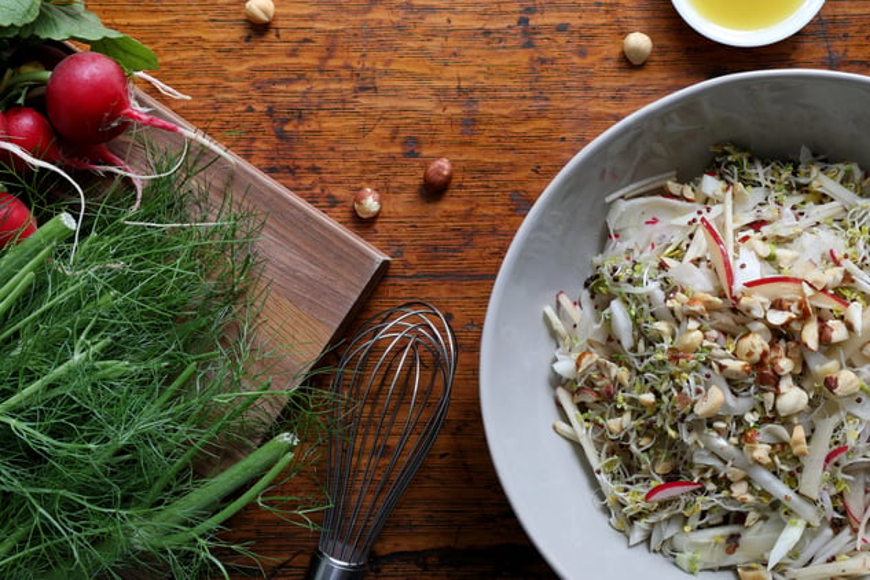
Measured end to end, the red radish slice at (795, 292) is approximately 4.6 centimeters.
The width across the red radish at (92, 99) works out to 4.0 centimeters.
